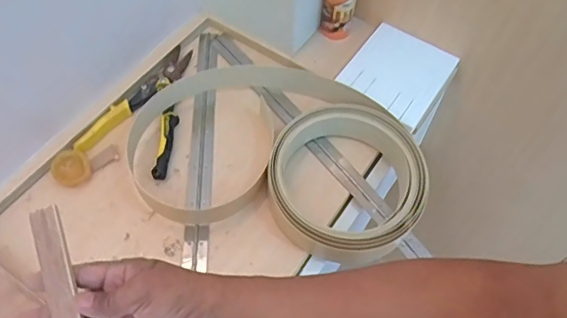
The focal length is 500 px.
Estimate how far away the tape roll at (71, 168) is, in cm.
70.6
